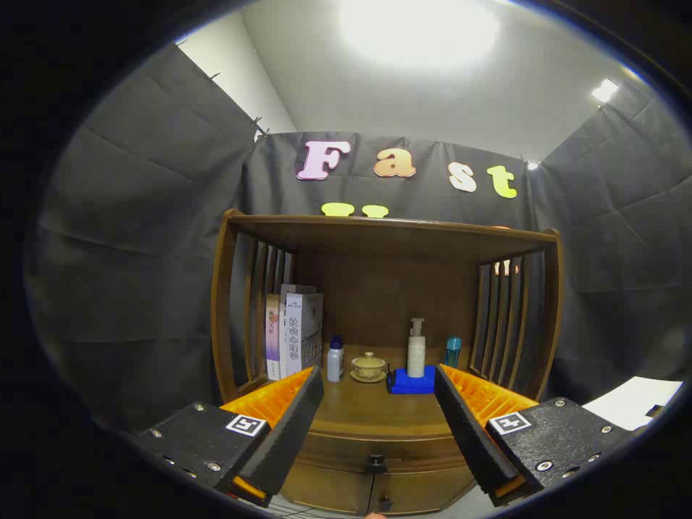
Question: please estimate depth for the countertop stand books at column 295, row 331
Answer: 0.441 m

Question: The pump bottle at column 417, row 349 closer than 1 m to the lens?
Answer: yep

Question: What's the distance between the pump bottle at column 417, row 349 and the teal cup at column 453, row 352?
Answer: 0.090 m

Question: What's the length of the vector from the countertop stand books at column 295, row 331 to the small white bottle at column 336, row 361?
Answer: 0.141 m

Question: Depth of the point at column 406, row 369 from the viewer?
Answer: 0.548 m

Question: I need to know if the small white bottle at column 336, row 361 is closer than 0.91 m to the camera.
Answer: yep

